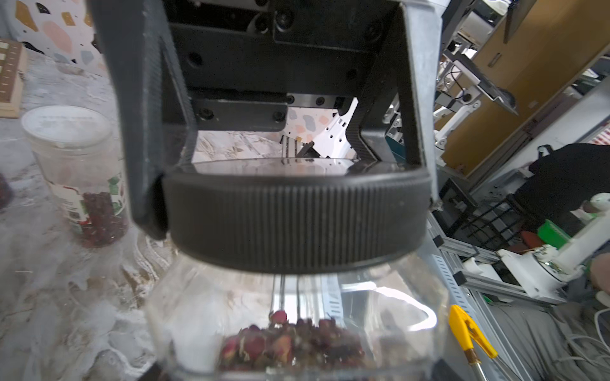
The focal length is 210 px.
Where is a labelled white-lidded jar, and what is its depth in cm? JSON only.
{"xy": [68, 132], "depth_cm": 20.9}
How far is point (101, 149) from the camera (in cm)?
22.6
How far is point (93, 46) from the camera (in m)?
0.551
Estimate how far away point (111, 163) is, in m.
0.245
